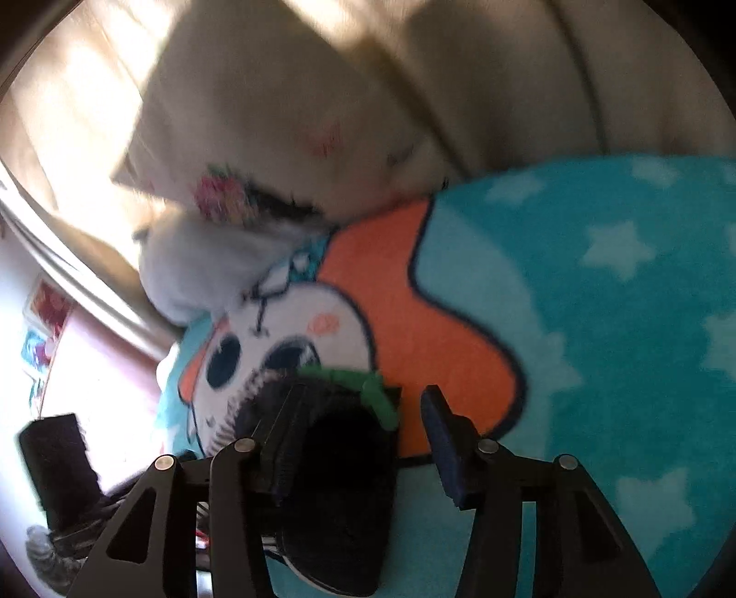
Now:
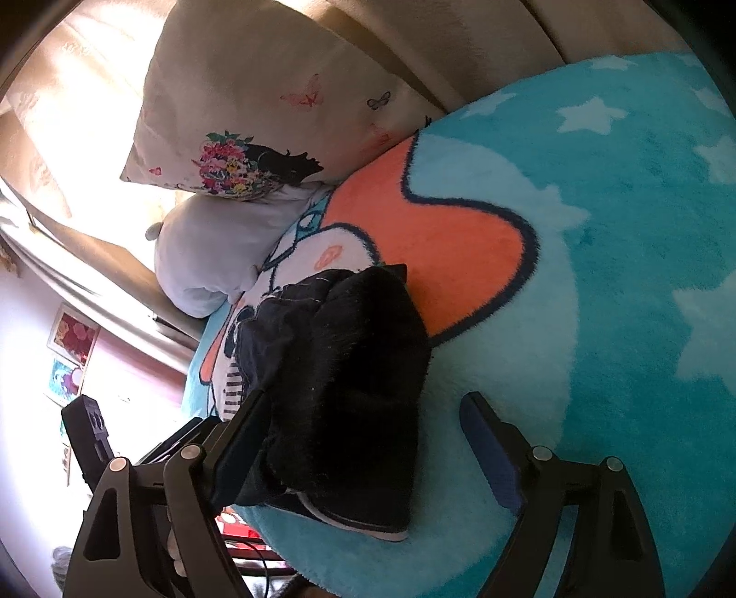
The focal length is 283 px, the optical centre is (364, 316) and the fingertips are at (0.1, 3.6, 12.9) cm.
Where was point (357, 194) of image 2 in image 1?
[360, 256]
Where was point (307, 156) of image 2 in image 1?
[313, 202]
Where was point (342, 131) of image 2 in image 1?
[354, 184]
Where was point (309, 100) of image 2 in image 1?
[326, 148]
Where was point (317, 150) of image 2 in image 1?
[324, 197]
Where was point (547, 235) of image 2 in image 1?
[538, 393]
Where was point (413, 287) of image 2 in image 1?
[406, 404]
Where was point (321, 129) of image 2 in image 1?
[333, 181]
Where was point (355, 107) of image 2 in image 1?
[373, 162]
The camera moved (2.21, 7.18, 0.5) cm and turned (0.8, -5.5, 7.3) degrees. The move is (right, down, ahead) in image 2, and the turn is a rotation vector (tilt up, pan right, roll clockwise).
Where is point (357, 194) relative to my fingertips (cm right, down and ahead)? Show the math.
In image 1: (360, 256)
Lens distortion: too large to triangulate
Depth by eye ~ 28.1 cm
Right of the camera ~ -0.8 cm
Down from the camera ~ -13.0 cm
Offset = (right, down, depth) - fingertips = (-0.8, -13.0, 28.1) - (0.1, 3.6, 12.9) = (-0.9, -16.6, 15.2) cm
If I closed now, would that point be between the fingertips? no
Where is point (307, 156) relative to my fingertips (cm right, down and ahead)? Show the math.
In image 1: (313, 202)
Lens distortion: too large to triangulate
Depth by eye ~ 27.4 cm
Right of the camera ~ -6.3 cm
Down from the camera ~ -17.8 cm
Offset = (right, down, depth) - fingertips = (-6.3, -17.8, 27.4) - (0.1, 3.6, 12.9) = (-6.4, -21.4, 14.5) cm
If I closed now, would that point be between the fingertips? no
